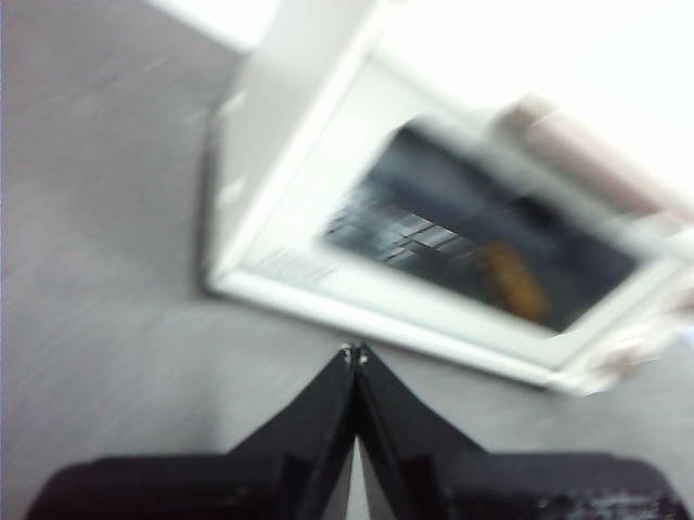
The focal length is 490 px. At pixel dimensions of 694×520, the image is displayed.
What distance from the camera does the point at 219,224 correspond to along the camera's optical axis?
0.300 metres

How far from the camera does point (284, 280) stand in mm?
283

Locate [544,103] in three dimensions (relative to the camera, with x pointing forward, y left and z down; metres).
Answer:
(0.229, -0.088, -0.073)

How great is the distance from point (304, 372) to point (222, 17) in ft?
1.795

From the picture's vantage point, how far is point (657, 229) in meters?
0.307

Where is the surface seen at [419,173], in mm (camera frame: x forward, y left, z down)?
(247, -32, -44)

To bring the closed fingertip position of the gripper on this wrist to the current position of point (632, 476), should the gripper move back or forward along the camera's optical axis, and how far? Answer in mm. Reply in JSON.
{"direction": "back", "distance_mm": 70}

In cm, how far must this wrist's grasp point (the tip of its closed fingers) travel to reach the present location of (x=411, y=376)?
24.3

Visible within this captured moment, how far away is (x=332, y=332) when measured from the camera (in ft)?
1.122

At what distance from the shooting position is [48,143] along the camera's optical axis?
0.317 m

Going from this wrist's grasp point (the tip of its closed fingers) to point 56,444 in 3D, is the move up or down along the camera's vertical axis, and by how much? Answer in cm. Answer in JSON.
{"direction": "down", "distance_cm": 4.3}

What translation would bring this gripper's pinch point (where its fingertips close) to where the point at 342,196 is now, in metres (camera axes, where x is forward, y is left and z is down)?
(0.129, 0.008, -0.063)

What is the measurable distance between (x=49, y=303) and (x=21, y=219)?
0.193 ft

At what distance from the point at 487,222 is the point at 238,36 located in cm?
53.5

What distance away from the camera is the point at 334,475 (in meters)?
0.091

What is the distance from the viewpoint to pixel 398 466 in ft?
0.240

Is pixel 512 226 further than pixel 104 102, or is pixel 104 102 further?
pixel 104 102

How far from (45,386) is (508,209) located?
0.794 ft

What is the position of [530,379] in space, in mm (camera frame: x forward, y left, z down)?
(398, -141, 96)

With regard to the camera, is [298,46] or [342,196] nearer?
[342,196]

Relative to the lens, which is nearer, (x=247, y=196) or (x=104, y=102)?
(x=247, y=196)

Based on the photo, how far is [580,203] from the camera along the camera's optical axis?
0.286 metres

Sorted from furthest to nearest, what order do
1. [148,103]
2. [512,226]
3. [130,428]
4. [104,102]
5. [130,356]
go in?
[148,103] > [104,102] > [512,226] > [130,356] > [130,428]

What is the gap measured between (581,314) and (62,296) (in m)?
0.325

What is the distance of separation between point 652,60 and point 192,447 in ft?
0.956

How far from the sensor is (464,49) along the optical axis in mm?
206

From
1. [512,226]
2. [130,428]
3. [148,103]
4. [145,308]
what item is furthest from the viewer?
[148,103]
